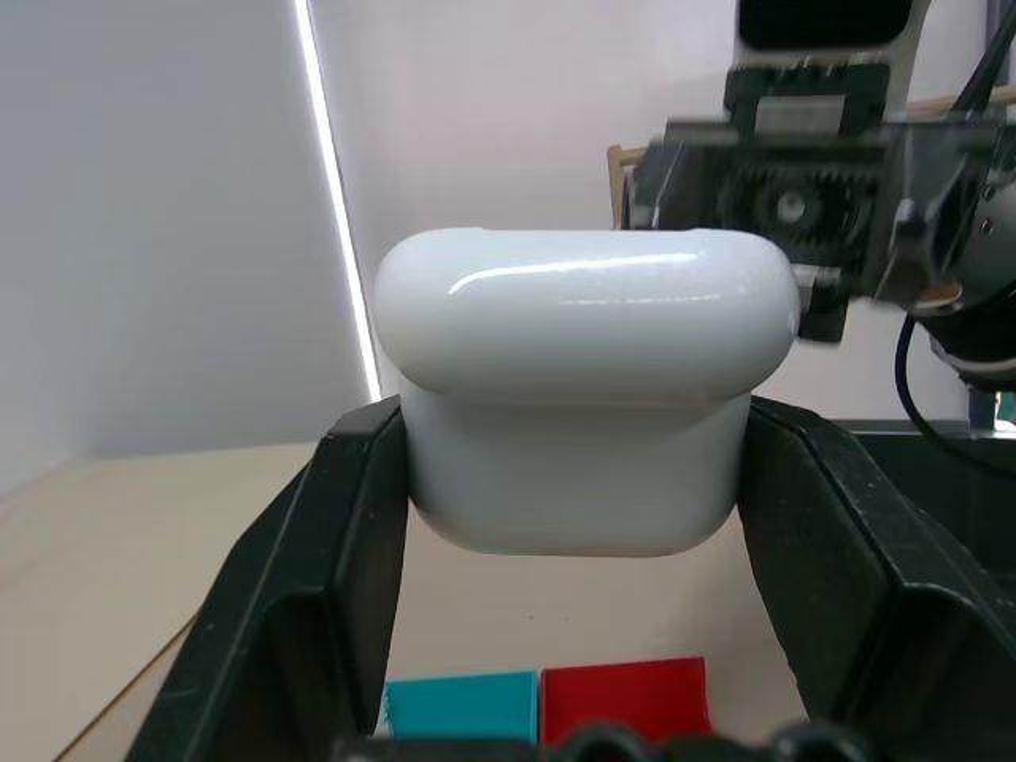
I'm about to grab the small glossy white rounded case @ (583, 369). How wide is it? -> Around 4.6 centimeters, I'd say.
